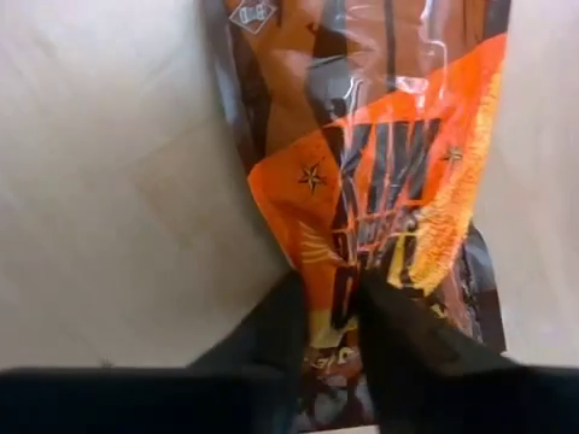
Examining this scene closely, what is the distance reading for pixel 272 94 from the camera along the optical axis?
8.4 cm

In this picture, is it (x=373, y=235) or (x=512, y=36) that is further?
(x=512, y=36)

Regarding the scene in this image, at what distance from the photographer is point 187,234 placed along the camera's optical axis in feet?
0.330

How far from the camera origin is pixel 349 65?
83mm

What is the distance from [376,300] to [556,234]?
0.284 feet

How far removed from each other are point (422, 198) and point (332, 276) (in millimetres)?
29

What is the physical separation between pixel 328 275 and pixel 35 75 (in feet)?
0.259

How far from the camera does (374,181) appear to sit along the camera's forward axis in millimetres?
88

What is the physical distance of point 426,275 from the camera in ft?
0.326

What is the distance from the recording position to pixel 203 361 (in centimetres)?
6.0

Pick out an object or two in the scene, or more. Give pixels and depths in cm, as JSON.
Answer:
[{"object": "shiny orange packet", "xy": [387, 181], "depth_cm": 8.9}]

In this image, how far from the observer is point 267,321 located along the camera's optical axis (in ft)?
0.239

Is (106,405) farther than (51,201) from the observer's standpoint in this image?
No

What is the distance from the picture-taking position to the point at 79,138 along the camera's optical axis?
90 mm

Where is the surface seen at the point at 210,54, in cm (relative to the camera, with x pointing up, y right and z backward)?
(3.9, -1.9, -9.3)

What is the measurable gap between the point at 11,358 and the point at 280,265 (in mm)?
71

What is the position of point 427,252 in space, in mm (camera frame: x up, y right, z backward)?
(-9, 35, -98)

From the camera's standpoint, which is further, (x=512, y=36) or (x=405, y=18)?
(x=512, y=36)
